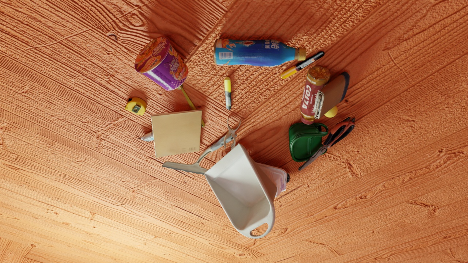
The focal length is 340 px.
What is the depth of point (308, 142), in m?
0.997
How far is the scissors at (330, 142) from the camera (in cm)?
99.5
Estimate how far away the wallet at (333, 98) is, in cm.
86.0
